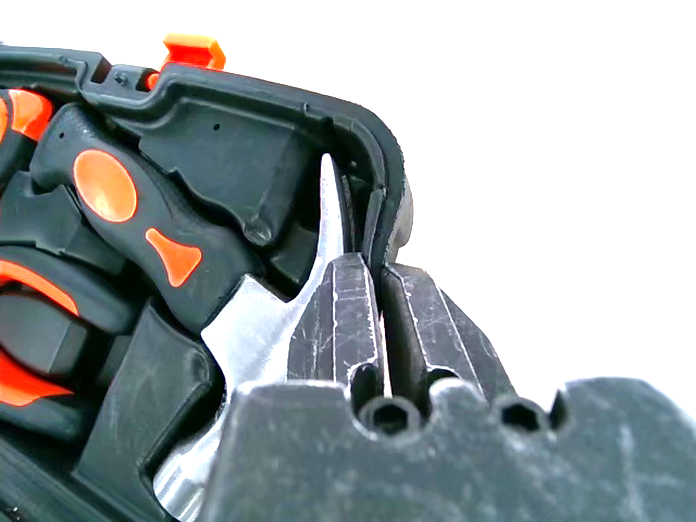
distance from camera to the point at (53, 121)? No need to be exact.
~174 millimetres
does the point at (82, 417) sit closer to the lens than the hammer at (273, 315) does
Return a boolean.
False
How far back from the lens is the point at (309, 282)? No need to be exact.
~112 millimetres
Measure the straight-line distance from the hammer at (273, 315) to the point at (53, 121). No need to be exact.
~137 millimetres
